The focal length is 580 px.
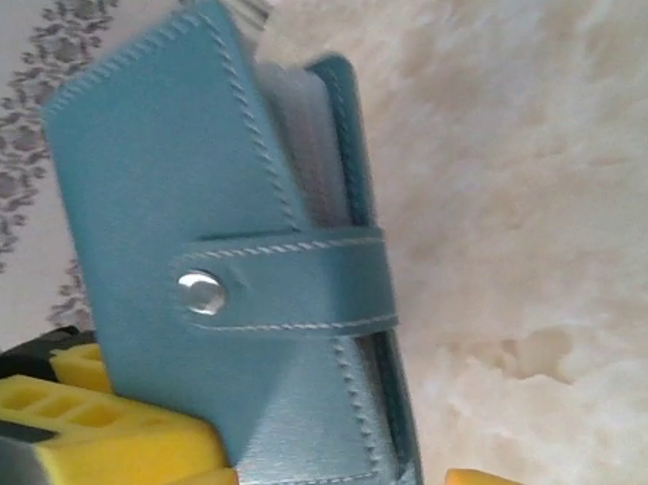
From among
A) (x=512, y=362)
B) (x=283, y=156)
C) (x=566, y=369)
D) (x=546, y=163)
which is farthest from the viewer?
(x=546, y=163)

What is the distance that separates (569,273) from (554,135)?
0.284 feet

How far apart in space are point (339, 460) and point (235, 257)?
0.049m

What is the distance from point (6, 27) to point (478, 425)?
0.677 metres

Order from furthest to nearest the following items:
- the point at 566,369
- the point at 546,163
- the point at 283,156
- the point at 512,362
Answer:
the point at 546,163, the point at 512,362, the point at 566,369, the point at 283,156

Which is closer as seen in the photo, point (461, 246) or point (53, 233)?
point (461, 246)

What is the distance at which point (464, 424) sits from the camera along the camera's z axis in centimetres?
29.6

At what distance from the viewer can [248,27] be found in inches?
32.96

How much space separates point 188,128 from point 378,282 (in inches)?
1.94

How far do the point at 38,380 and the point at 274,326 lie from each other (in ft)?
0.260

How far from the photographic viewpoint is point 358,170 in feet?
0.418

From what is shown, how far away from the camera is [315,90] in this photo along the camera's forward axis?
0.409 ft

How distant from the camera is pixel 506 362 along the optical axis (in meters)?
0.291

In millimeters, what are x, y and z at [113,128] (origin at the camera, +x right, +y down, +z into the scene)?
(-45, -25, 127)

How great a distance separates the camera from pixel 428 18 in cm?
47.8

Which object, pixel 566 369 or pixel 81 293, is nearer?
pixel 566 369

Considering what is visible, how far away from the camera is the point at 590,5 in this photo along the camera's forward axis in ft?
1.130

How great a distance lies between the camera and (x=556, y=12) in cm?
36.4

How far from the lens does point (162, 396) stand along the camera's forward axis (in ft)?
0.458

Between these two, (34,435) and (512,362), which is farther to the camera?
(512,362)

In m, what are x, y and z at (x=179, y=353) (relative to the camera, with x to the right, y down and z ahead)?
(-0.033, 0.026, 0.133)

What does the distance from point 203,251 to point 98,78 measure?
0.043 metres

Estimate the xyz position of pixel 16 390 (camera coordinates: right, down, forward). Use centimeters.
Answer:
(-8.0, 3.9, 15.0)
